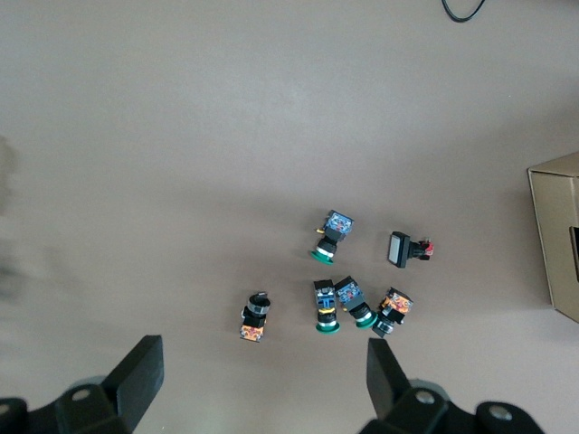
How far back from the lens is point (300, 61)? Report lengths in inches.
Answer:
Estimated at 19.7 inches.
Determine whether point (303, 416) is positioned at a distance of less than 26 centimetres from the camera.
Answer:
No
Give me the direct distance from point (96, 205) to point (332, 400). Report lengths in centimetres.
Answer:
I'd say 50.6 centimetres.
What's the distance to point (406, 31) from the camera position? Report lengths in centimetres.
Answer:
That's 49.5 centimetres.
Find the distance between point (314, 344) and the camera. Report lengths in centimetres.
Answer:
58.4 centimetres from the camera.
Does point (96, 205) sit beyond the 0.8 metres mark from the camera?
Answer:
No
